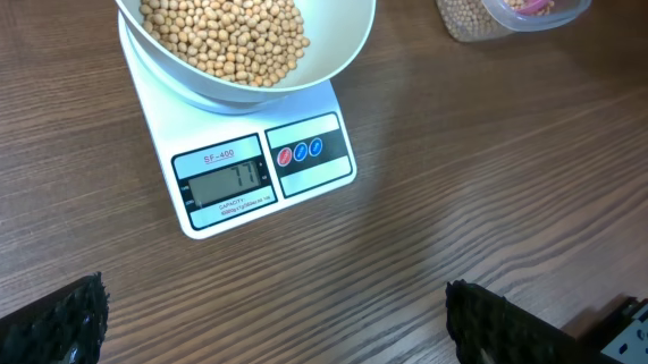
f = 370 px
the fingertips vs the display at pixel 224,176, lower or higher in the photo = lower
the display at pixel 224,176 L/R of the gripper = left
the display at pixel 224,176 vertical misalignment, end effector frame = down: 5.1 cm
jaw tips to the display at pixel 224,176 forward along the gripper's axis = 16.8 cm
